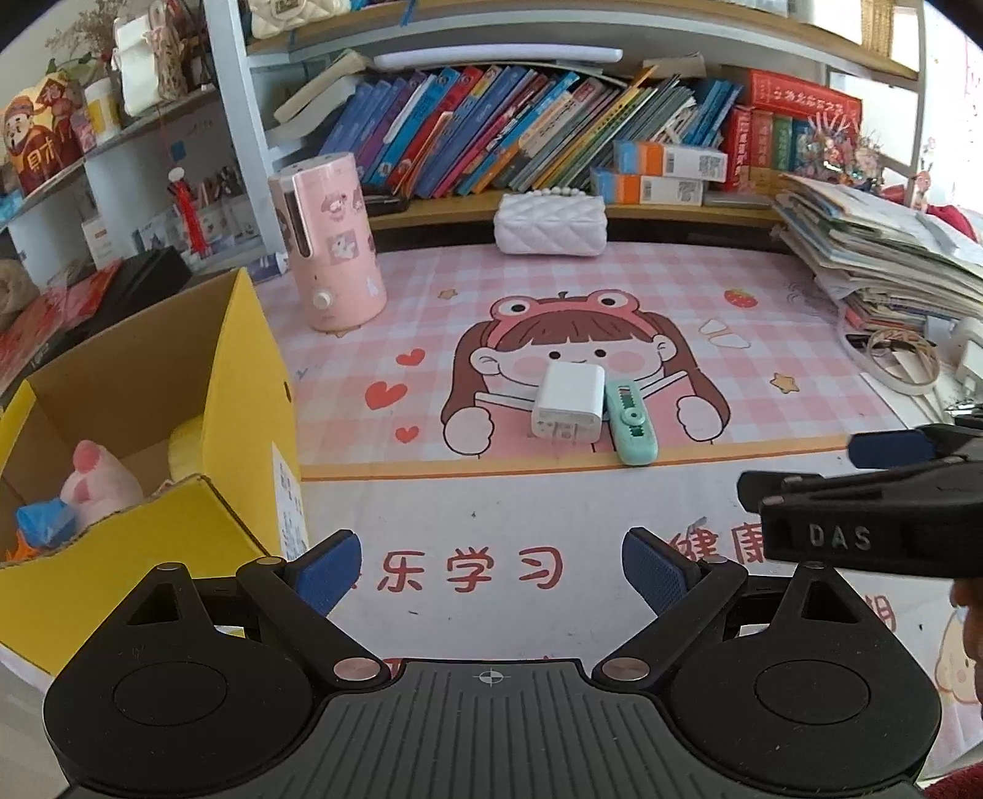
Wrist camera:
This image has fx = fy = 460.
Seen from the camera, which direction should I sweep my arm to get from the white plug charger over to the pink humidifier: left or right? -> left
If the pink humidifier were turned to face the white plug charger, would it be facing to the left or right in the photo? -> right
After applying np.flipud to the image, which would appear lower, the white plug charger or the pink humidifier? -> the pink humidifier
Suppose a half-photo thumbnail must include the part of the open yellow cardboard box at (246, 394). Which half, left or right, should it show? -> left
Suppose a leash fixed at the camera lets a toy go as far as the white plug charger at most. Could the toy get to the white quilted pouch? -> no
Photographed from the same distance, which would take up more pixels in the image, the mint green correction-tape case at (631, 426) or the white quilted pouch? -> the white quilted pouch
